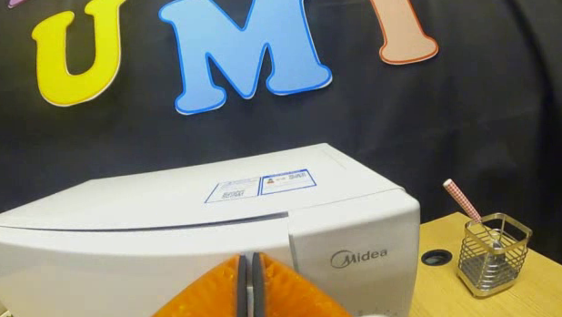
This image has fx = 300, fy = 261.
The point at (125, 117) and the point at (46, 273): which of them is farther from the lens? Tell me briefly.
I think the point at (125, 117).

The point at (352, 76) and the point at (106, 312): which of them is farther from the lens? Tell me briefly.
I think the point at (352, 76).

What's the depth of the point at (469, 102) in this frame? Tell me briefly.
55.2cm from the camera.

